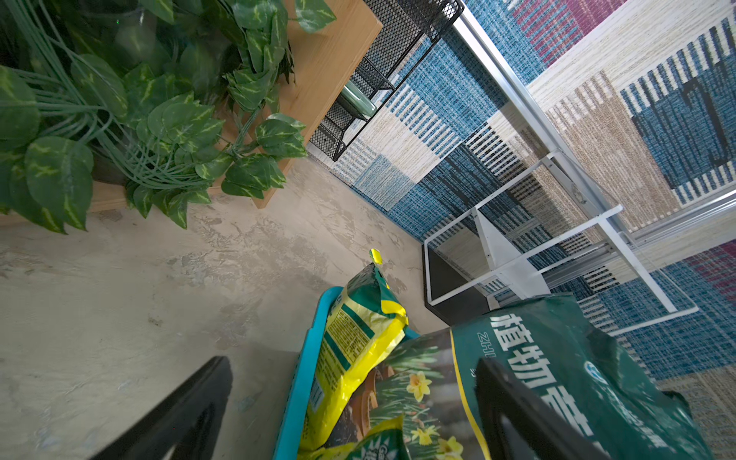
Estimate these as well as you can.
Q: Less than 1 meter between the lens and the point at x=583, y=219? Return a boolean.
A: true
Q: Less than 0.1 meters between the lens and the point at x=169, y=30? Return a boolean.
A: false
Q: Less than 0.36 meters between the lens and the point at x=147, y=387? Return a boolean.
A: true
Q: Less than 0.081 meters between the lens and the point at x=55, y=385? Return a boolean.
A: false
